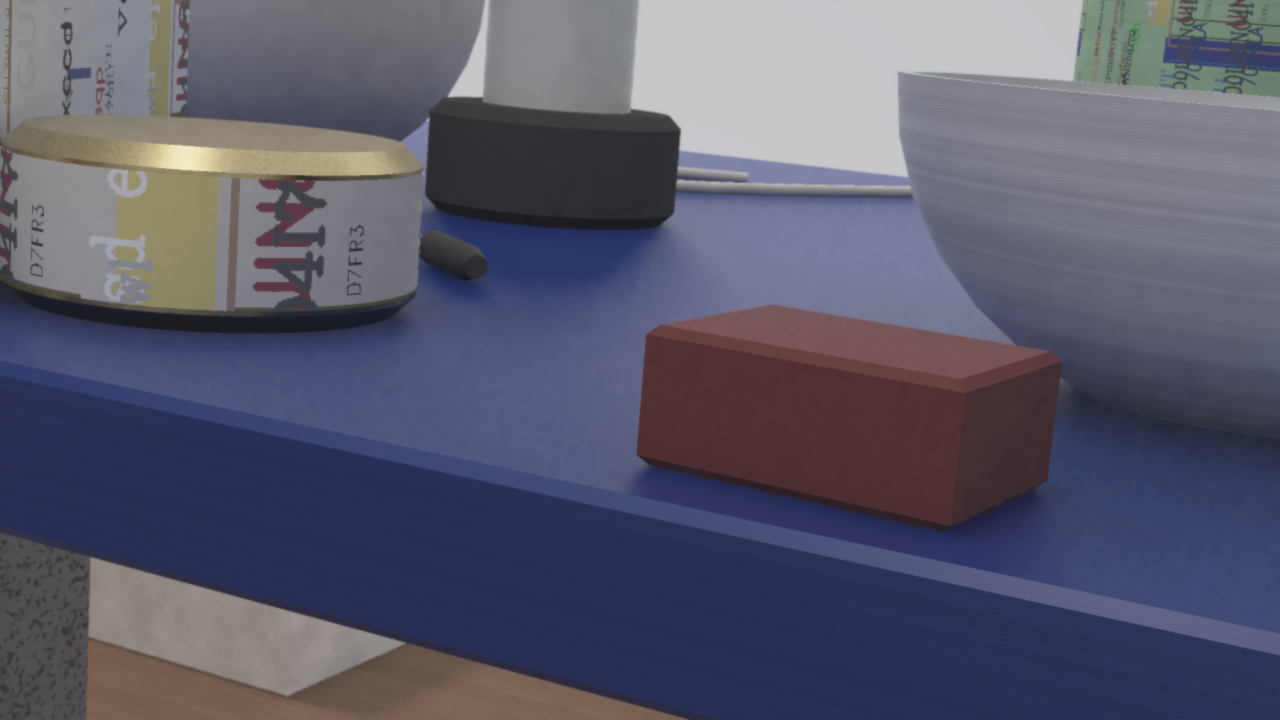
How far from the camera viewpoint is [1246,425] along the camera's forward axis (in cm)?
33.1

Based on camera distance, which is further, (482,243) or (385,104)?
(385,104)

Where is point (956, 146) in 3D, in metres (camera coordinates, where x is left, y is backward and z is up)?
(-0.056, -0.329, 0.038)

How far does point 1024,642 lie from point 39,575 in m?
1.03

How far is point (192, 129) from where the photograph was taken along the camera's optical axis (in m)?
0.39

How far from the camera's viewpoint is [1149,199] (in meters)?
0.30

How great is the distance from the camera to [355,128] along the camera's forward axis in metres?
0.67

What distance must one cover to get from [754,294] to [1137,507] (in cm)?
19.6

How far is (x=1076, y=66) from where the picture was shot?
0.54 metres

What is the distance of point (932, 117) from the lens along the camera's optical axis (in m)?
0.34

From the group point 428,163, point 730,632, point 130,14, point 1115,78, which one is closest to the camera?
point 730,632

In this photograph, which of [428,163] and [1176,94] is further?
[428,163]

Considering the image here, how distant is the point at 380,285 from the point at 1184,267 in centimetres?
15.5

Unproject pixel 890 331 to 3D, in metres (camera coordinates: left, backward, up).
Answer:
(-0.038, -0.283, 0.004)

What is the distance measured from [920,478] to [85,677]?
1.07 metres

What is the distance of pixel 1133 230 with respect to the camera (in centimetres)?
30.4

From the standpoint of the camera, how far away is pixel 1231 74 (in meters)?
0.49
